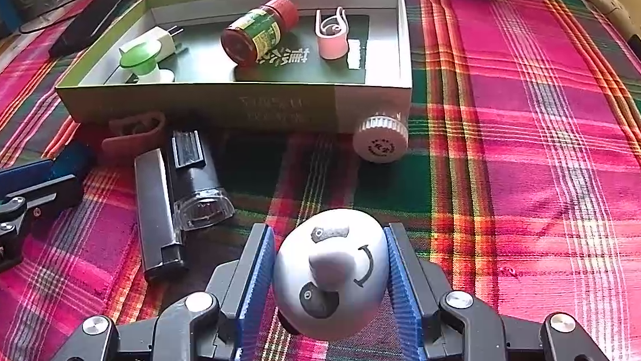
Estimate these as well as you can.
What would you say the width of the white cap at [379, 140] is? Around 1.0 inches
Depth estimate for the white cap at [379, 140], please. Around 6.6 inches
